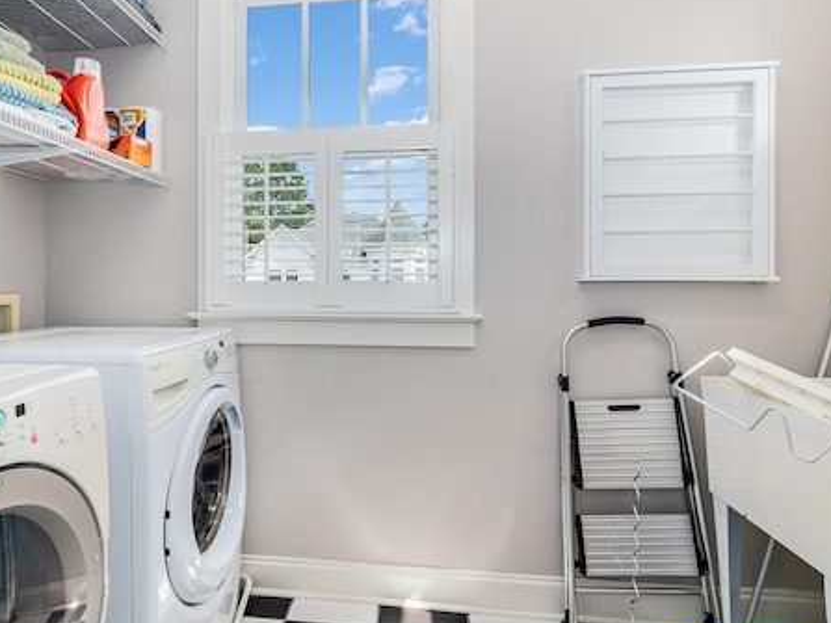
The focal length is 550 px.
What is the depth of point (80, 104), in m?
1.61
